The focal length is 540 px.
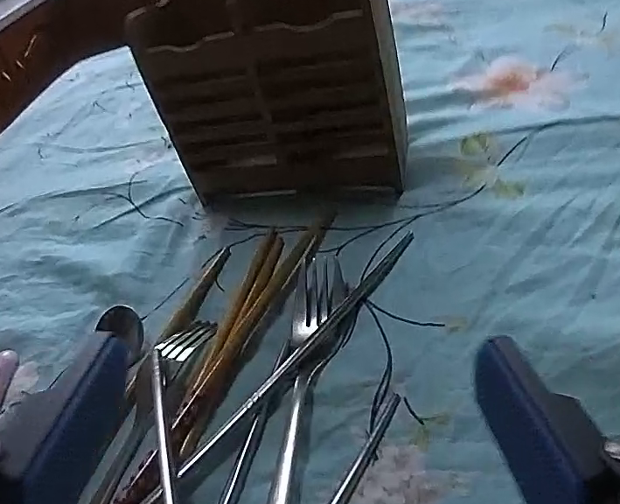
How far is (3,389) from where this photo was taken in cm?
27.3

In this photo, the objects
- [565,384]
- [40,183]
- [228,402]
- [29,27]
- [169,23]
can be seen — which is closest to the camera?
[565,384]

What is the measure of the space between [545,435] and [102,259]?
1.053ft

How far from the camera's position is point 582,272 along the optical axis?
0.245 meters

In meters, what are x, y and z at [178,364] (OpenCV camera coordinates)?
(-0.065, 0.057, 0.262)

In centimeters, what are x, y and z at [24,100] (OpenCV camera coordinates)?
(-80.0, -40.8, 131.3)

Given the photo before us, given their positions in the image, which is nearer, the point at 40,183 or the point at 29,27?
the point at 40,183

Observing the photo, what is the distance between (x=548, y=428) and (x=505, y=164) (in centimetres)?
26.7

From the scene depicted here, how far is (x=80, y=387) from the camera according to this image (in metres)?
0.093

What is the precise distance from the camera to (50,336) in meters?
0.302

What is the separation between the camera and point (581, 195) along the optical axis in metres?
0.284

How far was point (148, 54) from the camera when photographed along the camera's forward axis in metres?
0.295

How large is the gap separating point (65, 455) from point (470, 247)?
0.239 meters

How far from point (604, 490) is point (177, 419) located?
0.656 feet

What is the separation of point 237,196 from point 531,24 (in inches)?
13.48

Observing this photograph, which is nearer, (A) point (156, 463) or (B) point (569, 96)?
(A) point (156, 463)

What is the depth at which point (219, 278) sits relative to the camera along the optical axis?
30.9 centimetres

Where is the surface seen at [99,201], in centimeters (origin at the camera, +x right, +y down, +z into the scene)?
(-16.6, -3.7, 40.1)

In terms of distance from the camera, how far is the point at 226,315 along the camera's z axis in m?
0.281

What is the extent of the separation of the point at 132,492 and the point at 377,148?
8.99 inches

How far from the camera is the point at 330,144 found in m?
0.318

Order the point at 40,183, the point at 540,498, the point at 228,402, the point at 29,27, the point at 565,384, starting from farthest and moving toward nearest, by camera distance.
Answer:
the point at 29,27 → the point at 40,183 → the point at 228,402 → the point at 565,384 → the point at 540,498

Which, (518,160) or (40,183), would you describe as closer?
(518,160)
